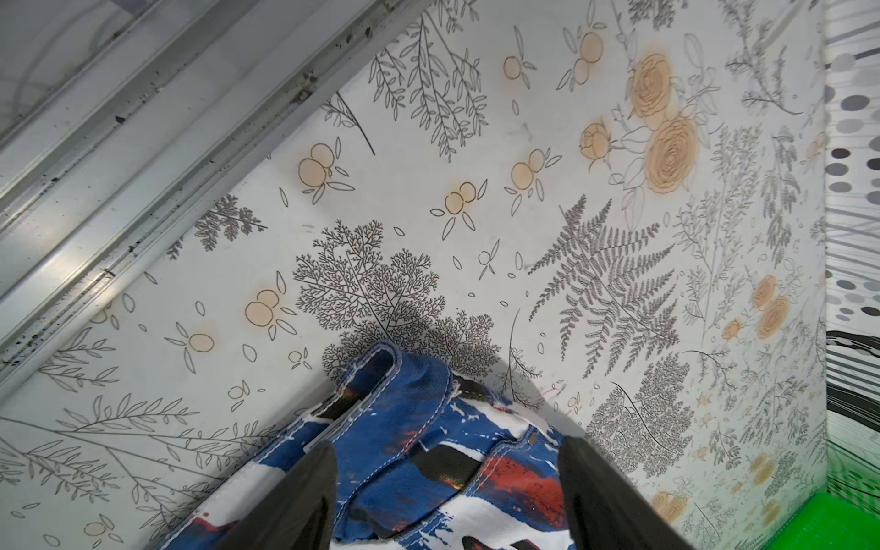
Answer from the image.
The gripper should point straight at the printed fabric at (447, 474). How far must it move in each in-plane direction? Report lengths in cm. Answer: 0.2 to the right, then 9.7 down
For this image, determine the depth of the printed fabric. Report lengths in cm. Just the number. Answer: 18.7
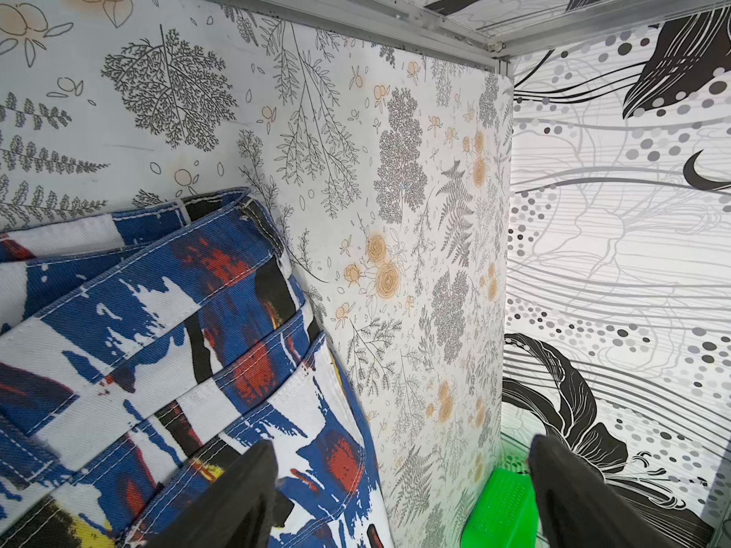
For this image, determine the depth of the printed fabric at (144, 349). Report lengths in cm. Just the number. Answer: 17.0
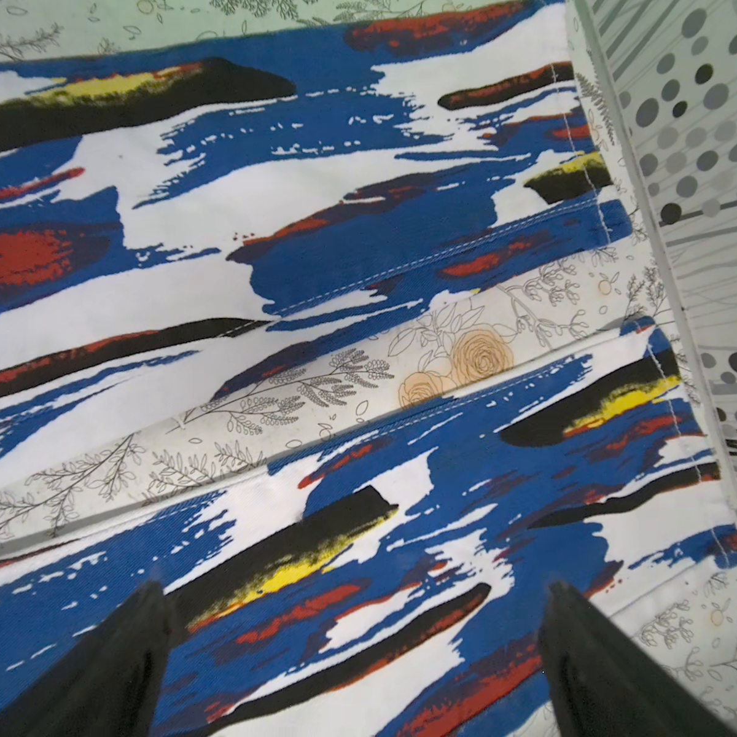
For this image, determine the depth of the fabric at (355, 577). Report lengths in cm. Just the number. Answer: 21.1
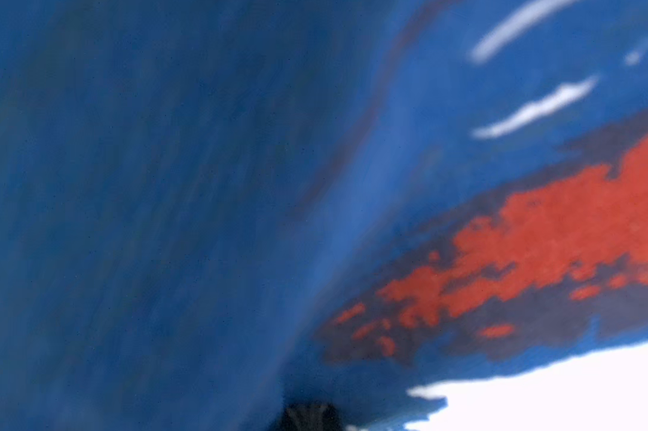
For this image, determine the depth of the fabric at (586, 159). Report lengths in cm. Just the number. Answer: 5.7
